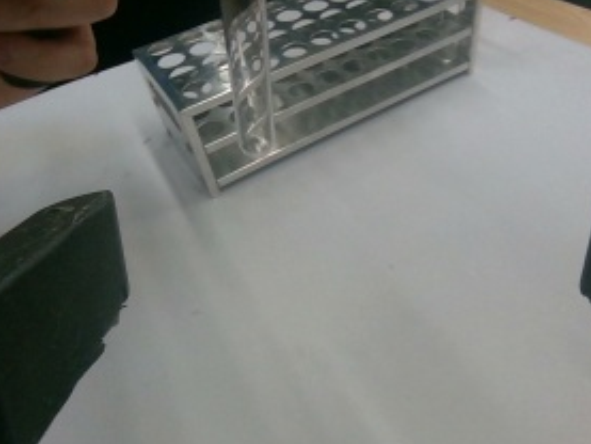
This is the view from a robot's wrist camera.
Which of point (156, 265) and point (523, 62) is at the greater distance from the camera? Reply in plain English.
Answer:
Between point (156, 265) and point (523, 62), the greater distance from the camera belongs to point (523, 62).
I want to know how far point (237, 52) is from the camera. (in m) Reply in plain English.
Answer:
From the lens, point (237, 52) is about 0.15 m away.
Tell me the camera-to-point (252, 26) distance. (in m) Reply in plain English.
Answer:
From the viewpoint of this photo, point (252, 26) is 0.14 m away.
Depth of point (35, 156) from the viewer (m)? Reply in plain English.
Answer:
Point (35, 156) sits 0.40 m from the camera.
